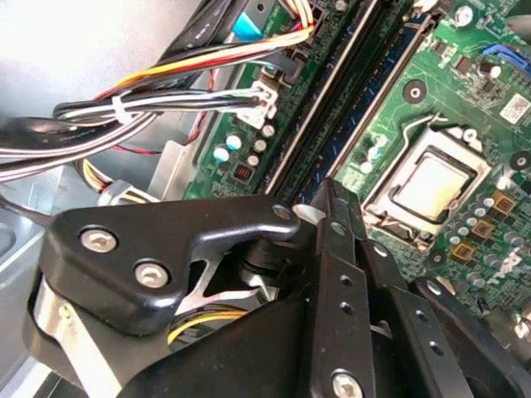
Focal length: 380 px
To push the CPU socket aside, should the gripper travel along the right or left part of the frame? Answer: right
Scanning the photo from its left edge to its right, does the centre come after or before the CPU socket? Answer: before
